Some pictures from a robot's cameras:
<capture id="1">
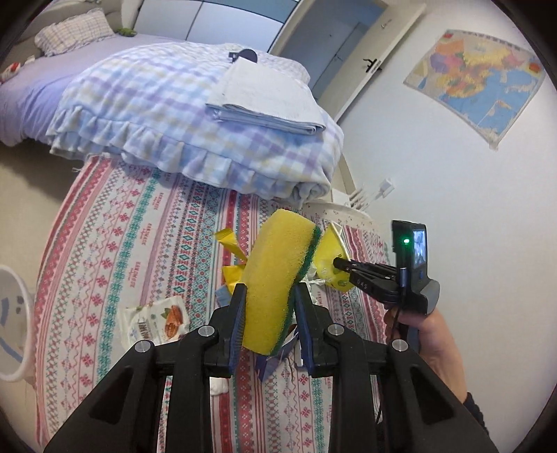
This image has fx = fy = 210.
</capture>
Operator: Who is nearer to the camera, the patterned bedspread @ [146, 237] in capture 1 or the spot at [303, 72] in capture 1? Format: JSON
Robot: {"value": "patterned bedspread @ [146, 237] in capture 1"}
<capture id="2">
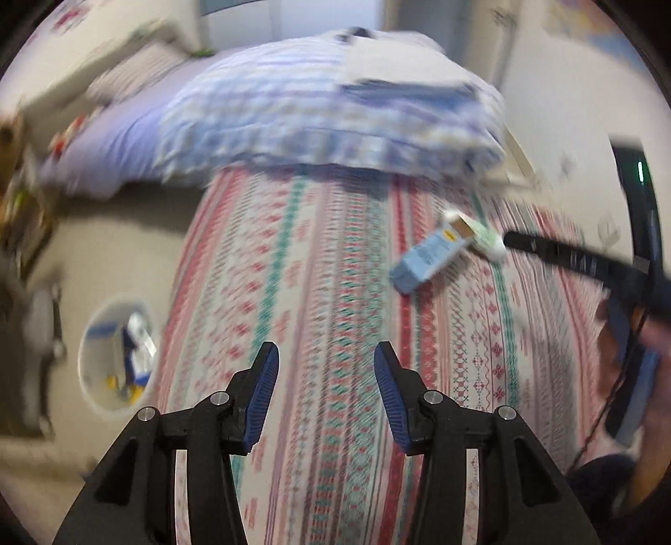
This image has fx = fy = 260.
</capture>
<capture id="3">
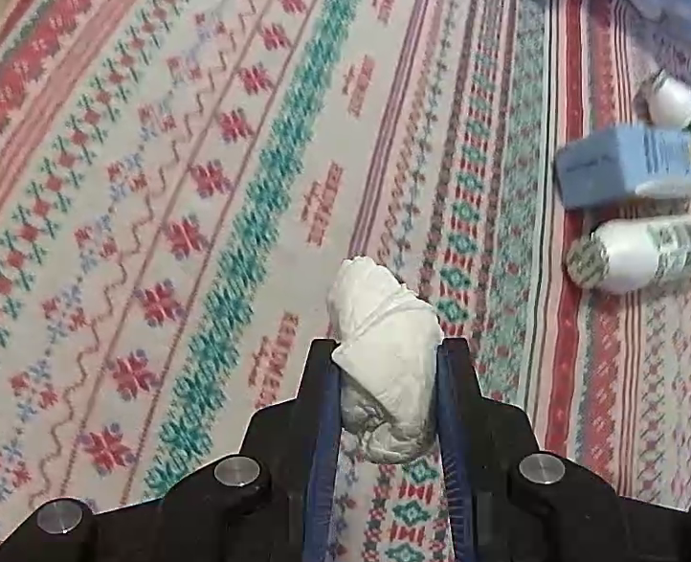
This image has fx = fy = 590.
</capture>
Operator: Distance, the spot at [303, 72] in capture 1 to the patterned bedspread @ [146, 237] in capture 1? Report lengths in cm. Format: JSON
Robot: {"value_cm": 157.7}
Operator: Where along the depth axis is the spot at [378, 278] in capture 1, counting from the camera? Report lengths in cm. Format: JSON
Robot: {"value_cm": 26.0}
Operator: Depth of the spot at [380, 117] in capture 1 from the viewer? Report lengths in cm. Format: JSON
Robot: {"value_cm": 124.3}
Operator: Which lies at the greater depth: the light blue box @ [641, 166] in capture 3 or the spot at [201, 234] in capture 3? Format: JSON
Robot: {"value": "light blue box @ [641, 166] in capture 3"}
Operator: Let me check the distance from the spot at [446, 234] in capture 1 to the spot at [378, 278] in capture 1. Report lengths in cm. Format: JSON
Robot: {"value_cm": 68.0}
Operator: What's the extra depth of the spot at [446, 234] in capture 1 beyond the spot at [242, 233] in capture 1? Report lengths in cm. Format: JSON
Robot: {"value_cm": 26.3}
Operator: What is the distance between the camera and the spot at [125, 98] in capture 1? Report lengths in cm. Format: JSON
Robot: {"value_cm": 27.5}
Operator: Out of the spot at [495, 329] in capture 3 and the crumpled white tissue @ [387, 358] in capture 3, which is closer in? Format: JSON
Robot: {"value": "crumpled white tissue @ [387, 358] in capture 3"}
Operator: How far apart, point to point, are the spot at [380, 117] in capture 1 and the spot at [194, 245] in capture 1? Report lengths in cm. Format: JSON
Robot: {"value_cm": 156.0}
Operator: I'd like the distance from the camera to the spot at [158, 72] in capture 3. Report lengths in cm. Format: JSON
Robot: {"value_cm": 23.7}
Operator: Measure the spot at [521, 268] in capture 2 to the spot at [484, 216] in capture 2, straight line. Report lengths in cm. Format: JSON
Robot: {"value_cm": 11.1}
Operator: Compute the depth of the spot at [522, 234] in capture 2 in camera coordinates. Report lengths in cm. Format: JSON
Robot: {"value_cm": 18.7}
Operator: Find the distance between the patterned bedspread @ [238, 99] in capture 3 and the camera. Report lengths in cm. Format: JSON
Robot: {"value_cm": 25.0}
